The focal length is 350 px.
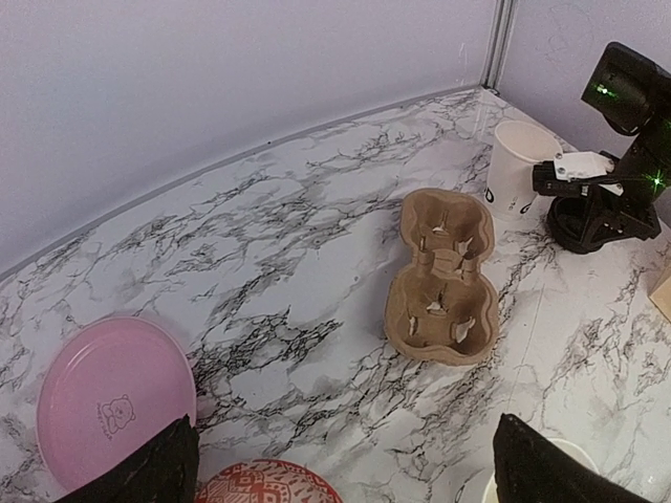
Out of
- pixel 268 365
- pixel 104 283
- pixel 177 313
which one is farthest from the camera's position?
pixel 104 283

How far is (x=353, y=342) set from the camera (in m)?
0.34

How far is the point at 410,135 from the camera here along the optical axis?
1.815 feet

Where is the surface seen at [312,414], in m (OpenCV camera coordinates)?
(-0.026, 0.139, 0.295)

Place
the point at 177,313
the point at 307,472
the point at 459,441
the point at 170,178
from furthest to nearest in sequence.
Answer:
the point at 170,178 > the point at 177,313 > the point at 459,441 > the point at 307,472

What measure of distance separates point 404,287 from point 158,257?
0.992 feet

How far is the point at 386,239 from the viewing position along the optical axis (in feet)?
1.36

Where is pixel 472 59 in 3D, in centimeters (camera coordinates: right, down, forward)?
(28.8, -44.2, 66.4)

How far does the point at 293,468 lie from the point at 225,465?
3.40 inches

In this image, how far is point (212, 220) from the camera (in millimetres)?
443

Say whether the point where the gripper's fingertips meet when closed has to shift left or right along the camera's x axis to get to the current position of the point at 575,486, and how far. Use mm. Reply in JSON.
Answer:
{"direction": "right", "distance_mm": 47}

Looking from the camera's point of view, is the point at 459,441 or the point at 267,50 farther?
the point at 267,50

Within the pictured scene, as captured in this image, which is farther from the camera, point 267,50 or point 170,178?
point 170,178

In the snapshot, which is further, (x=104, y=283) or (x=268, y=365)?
(x=104, y=283)

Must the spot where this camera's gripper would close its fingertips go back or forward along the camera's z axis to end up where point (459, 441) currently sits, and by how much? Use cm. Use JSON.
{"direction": "forward", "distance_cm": 18.0}

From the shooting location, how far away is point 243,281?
0.38 meters

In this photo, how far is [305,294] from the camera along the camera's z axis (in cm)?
37.1

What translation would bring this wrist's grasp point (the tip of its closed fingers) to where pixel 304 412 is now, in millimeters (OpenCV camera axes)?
(-34, 84, 202)

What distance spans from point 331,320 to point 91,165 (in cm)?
41.5

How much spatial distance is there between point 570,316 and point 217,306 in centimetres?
39.5

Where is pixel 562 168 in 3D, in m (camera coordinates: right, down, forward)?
(0.221, -0.091, 0.301)

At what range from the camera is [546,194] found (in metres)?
0.32

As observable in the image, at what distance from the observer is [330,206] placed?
17.76 inches

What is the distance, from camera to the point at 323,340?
0.34 meters

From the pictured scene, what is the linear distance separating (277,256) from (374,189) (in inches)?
6.43

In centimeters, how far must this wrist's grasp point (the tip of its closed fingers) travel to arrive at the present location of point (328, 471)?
21.2

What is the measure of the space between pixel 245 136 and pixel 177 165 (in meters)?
0.12
